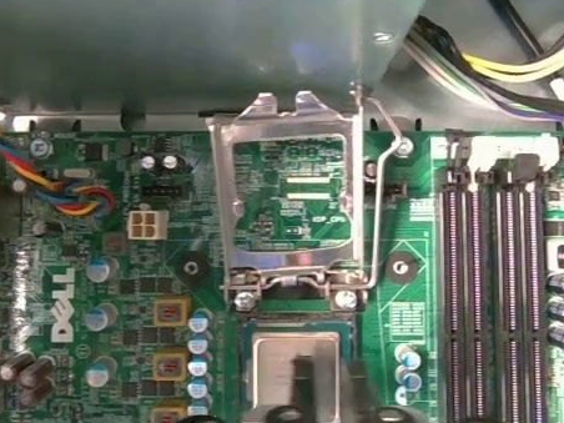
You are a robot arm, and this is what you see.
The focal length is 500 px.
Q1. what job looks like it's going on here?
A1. it looks like a cpu is being put into or taken out of its socket.

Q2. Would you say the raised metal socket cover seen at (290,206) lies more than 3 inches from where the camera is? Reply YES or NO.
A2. YES

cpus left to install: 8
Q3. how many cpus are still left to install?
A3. there are 8 cpus left to install.

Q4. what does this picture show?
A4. it's a view down onto a green dell motherboard inside a computer case, with the cpu socket's metal cover flipped open and dark gripper fingers over the processor.

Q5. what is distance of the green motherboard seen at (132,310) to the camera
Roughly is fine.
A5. around 7 inches

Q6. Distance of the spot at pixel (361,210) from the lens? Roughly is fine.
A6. around 6 inches

